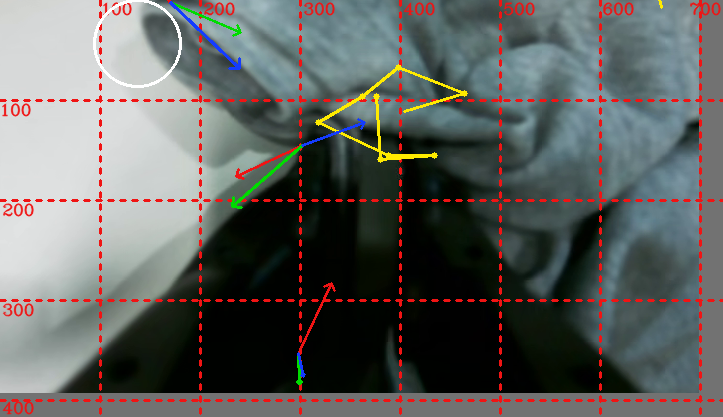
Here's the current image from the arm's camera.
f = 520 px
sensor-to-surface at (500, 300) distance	7.5 cm
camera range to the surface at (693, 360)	15.0 cm
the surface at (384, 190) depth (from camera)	10.0 cm
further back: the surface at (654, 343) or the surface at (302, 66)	the surface at (654, 343)
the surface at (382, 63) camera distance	11.0 cm
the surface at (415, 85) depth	11.6 cm
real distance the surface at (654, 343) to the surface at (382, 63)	10.9 cm
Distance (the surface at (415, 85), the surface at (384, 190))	2.9 cm
